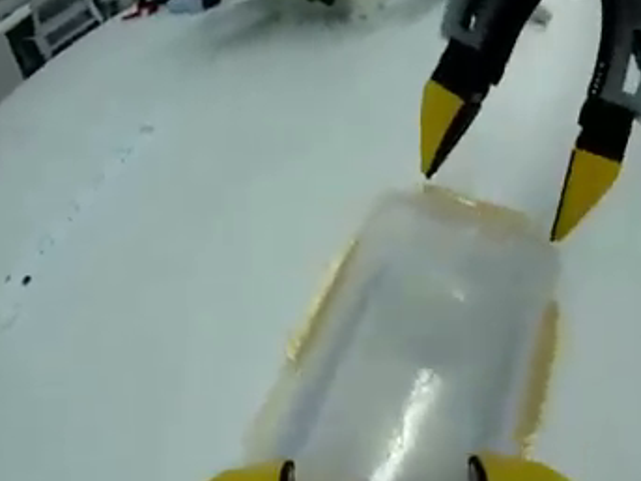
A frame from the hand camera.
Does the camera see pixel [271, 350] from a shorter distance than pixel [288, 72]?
yes
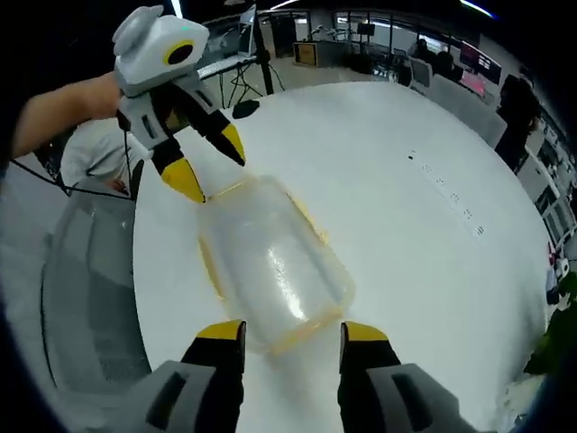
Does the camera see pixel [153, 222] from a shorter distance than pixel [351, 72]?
yes
